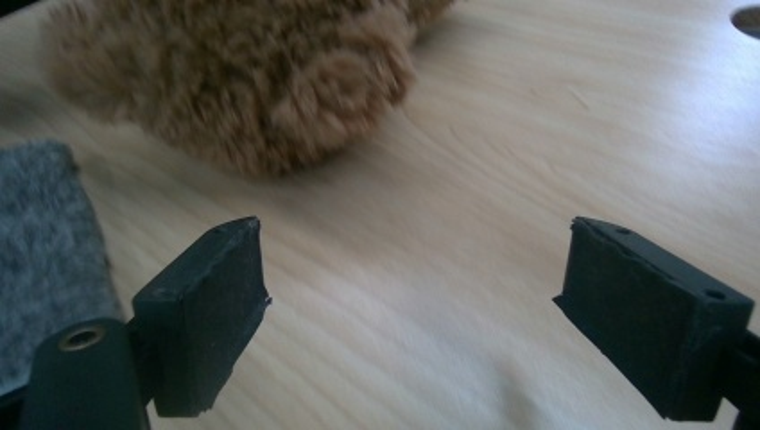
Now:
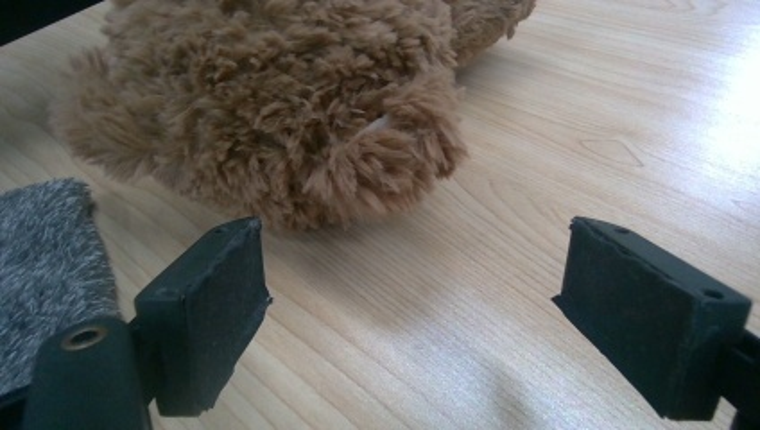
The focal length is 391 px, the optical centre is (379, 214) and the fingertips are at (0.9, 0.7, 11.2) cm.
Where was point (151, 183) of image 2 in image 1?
[131, 130]
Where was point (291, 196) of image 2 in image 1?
[262, 130]
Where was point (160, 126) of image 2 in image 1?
[137, 66]
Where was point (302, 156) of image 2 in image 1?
[268, 87]
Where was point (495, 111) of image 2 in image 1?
[456, 69]
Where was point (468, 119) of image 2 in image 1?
[431, 76]
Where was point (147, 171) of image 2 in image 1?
[127, 111]
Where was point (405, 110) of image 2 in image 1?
[358, 37]
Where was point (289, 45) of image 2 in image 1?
out of view
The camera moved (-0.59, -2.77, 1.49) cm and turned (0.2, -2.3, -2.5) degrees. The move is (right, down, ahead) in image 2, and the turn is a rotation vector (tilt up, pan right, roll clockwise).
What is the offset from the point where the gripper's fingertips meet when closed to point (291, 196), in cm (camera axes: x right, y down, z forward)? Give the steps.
In image 1: (262, 130)
Lens distortion: small
Corrected for the turn = (262, 130) rotated by (-0.2, 2.3, 2.5) degrees = (283, 128)
Shift in y = 128 - 196 = -68 px
Pixels from centre = 128 - 214 = -86 px
Depth = (focal length * move down - pixels from centre * move ahead) / shift = (391 * (-2.77) - (-86) * 1.49) / (-68) = (-1083.07 - (-128.14)) / (-68) = -954.93 / (-68) = 14.0 cm
Right of the camera = (x - centre x) * depth / focal length = (291 - 379) * 14.0 / 391 = -3.2 cm
Down from the camera = (y - centre y) * depth / focal length = (196 - 214) * 14.0 / 391 = -0.6 cm
From the fingertips = (right, down, depth) - fingertips = (-3.2, -0.6, 14.0) - (0.9, 0.7, 11.2) = (-4.1, -1.3, 2.8) cm
Between the fingers? no
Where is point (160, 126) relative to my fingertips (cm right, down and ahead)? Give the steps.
In image 1: (137, 66)
Lens distortion: small
Corrected for the turn = (137, 66) rotated by (-0.2, 2.3, 2.5) degrees = (165, 61)
Shift in y = 61 - 126 = -65 px
Pixels from centre = 61 - 214 = -153 px
Depth = (focal length * move down - pixels from centre * move ahead) / shift = (391 * (-2.77) - (-153) * 1.49) / (-65) = (-1083.07 - (-227.97)) / (-65) = -855.1 / (-65) = 13.2 cm
Right of the camera = (x - centre x) * depth / focal length = (160 - 379) * 13.2 / 391 = -7.4 cm
Down from the camera = (y - centre y) * depth / focal length = (126 - 214) * 13.2 / 391 = -3.0 cm
From the fingertips = (right, down, depth) - fingertips = (-7.4, -3.0, 13.2) - (0.9, 0.7, 11.2) = (-8.3, -3.7, 2.0) cm
Between the fingers? no
